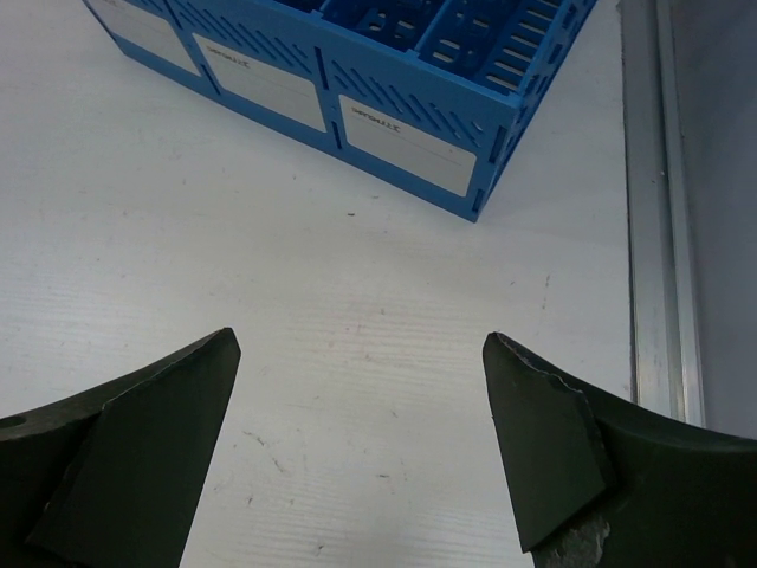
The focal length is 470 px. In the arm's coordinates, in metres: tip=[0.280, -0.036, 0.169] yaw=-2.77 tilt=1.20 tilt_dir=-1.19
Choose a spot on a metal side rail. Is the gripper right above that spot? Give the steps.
Metal side rail: at (662, 201)
Where the gripper would land: (378, 391)
Error right in the picture ≈ 0.204 m
Error up in the picture ≈ 0.134 m
Picture right, in the arm's axes = (cos(yaw), sin(yaw)) = (cos(-2.77), sin(-2.77)) = (-0.932, -0.363)
Picture up, in the arm's axes = (-sin(yaw), cos(yaw)) = (0.363, -0.932)
Move = error right * picture right + error up * picture up = 0.204 * (-0.932, -0.363) + 0.134 * (0.363, -0.932) = (-0.141, -0.199) m
Target = tip + move = (0.280, -0.036) + (-0.141, -0.199) = (0.139, -0.235) m
Distance to move = sqrt((-0.141)^2 + (-0.199)^2) = 0.244 m
Lined up (within 0.02 m)? 0.244 >= 0.02, so no
